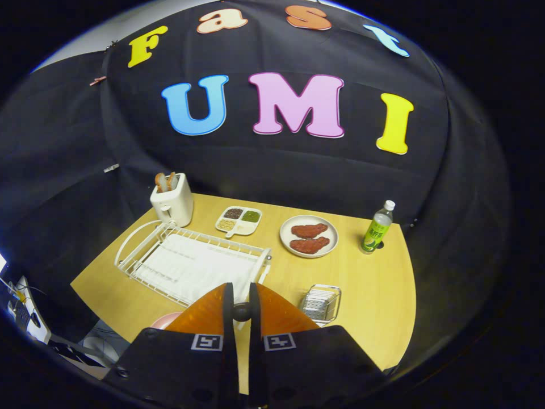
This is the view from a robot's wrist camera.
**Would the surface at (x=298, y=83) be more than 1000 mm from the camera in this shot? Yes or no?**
no

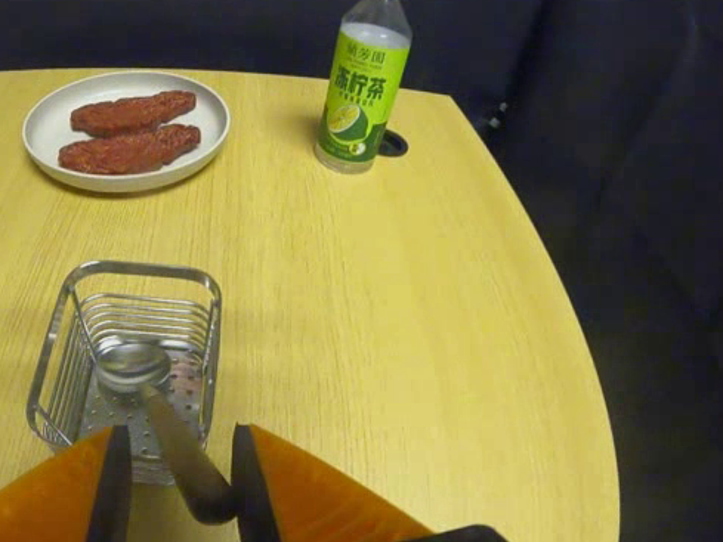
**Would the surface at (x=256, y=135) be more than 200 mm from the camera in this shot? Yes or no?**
yes

